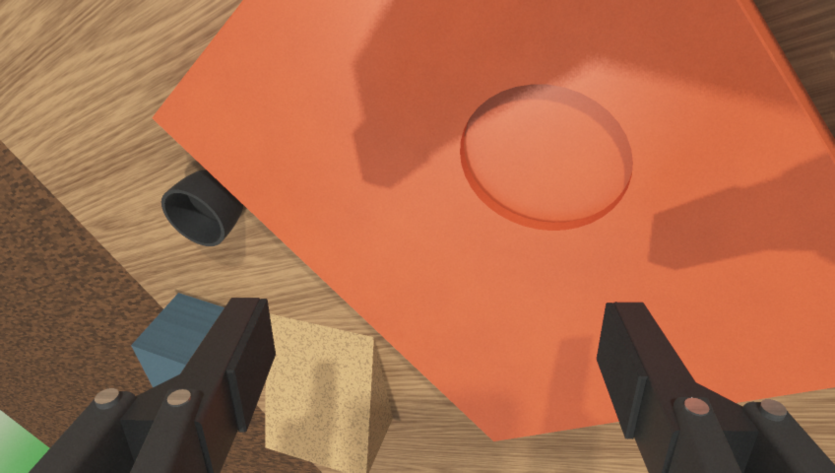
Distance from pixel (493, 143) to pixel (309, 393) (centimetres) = 19.7
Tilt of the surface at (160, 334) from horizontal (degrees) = 90
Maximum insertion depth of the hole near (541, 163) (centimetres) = 0.4
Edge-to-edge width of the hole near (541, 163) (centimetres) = 5.0
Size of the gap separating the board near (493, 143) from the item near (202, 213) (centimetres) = 1.9
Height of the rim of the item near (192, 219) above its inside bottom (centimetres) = 1.4
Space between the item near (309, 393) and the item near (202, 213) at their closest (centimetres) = 6.4
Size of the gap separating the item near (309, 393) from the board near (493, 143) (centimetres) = 3.1
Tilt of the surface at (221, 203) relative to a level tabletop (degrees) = 87
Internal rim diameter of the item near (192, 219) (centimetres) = 2.8
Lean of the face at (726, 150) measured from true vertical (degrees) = 90
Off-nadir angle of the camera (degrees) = 46
